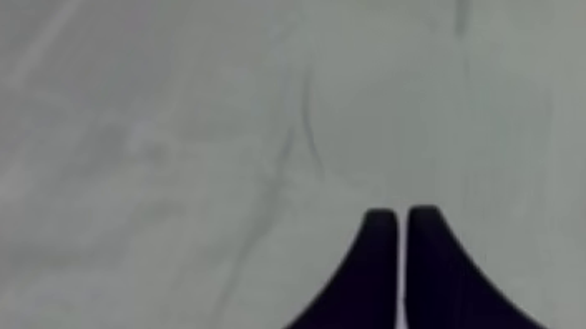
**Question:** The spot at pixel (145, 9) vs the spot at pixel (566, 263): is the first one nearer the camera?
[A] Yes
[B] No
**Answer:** B

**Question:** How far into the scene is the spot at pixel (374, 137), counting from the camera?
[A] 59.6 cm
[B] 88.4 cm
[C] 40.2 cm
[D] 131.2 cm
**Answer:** C

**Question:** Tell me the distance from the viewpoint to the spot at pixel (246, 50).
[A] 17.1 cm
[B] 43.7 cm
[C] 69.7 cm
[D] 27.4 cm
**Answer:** B

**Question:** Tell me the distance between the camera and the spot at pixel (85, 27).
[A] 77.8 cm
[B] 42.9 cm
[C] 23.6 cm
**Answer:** B

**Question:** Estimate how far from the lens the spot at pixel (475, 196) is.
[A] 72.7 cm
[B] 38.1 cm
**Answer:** B

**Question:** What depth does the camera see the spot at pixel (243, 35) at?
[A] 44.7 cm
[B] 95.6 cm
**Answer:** A

